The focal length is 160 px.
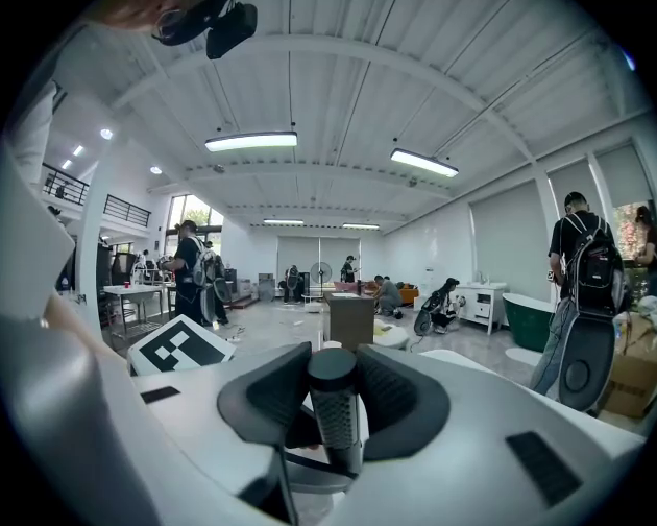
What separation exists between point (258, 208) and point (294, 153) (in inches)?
109.94

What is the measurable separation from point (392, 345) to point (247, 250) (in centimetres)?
625.1

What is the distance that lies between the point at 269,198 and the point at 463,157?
472.7 cm

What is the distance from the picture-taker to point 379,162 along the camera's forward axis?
267.0 centimetres

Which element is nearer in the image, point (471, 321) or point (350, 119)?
point (350, 119)

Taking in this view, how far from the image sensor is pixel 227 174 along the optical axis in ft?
8.58

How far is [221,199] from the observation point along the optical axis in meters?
4.07

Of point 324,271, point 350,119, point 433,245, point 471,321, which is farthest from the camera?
point 324,271

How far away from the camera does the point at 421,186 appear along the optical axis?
3.09 meters

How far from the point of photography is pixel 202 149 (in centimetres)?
203.8

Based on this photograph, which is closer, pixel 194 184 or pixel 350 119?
pixel 350 119

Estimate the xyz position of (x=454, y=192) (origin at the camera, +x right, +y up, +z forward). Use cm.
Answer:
(314.2, 178.7, 314.5)

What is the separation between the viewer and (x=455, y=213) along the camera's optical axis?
3421 millimetres

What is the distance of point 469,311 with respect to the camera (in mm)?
2414

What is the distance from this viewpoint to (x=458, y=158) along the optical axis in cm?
213.2

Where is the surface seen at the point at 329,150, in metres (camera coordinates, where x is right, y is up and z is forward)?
(0.002, 1.967, 2.440)

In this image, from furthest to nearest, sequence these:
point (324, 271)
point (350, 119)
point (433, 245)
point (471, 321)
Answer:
1. point (324, 271)
2. point (433, 245)
3. point (471, 321)
4. point (350, 119)

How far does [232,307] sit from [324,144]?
4.86 m

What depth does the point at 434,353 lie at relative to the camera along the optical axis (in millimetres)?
751

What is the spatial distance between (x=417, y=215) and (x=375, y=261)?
2497 mm

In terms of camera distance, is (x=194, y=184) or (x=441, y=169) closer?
(x=441, y=169)

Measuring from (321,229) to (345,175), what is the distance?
370.5 cm

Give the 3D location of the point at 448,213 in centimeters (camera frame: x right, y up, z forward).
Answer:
(331.4, 138.4, 362.5)
